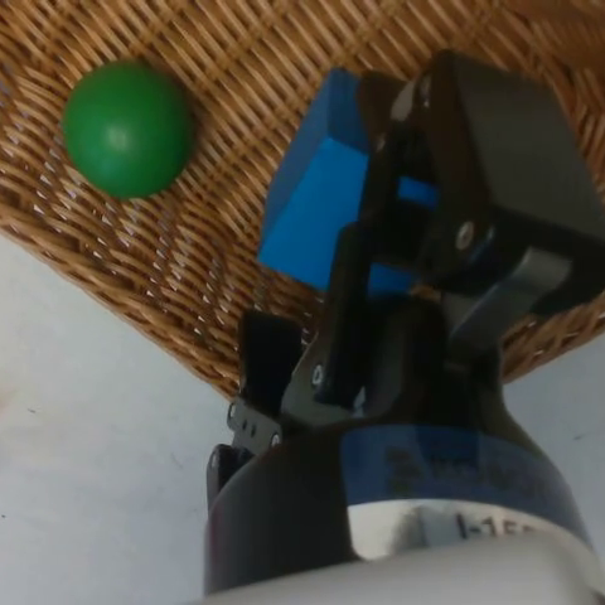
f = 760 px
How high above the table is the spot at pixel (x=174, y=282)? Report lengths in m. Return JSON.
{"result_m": 0.049}

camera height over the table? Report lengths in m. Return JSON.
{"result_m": 0.268}

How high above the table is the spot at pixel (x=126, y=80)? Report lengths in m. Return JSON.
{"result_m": 0.041}

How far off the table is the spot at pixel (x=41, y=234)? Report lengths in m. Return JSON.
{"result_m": 0.065}

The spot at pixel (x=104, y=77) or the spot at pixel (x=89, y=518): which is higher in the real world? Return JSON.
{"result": "spot at pixel (x=104, y=77)"}

